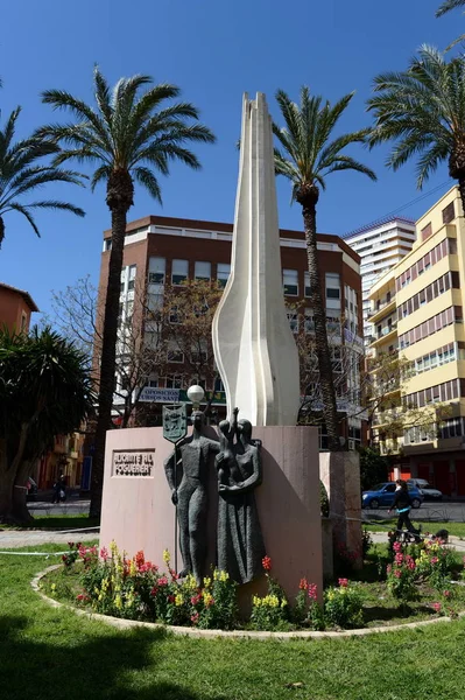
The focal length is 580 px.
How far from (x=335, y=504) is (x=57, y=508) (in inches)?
836

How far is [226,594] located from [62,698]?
2307 millimetres

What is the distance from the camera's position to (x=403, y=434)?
49.3 meters

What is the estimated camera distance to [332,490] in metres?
11.2

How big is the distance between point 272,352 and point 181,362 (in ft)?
78.5

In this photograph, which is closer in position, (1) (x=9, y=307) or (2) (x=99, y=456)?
(2) (x=99, y=456)

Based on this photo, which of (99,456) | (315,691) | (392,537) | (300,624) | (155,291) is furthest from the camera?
(155,291)

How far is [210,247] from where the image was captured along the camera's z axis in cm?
4697

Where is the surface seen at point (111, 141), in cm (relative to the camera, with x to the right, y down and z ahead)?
(-436, -748, 2075)

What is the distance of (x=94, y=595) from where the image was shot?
274 inches

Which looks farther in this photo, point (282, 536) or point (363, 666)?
point (282, 536)

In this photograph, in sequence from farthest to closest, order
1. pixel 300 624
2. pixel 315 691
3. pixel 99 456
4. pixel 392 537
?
pixel 99 456 > pixel 392 537 > pixel 300 624 > pixel 315 691

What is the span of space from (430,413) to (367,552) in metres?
31.1

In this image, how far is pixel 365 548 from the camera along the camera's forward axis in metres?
11.8

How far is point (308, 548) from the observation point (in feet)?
22.1

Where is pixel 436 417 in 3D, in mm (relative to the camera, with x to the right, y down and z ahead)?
(14690, 4827, 41562)

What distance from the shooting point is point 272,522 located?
6684 mm

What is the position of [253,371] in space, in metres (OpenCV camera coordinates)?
(0.33, 0.34, 9.03)

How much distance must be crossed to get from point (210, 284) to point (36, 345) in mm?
12259

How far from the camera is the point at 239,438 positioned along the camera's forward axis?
6875mm

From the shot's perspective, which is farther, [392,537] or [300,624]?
[392,537]

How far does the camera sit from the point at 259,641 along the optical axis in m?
5.59

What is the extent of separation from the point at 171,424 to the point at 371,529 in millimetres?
14389
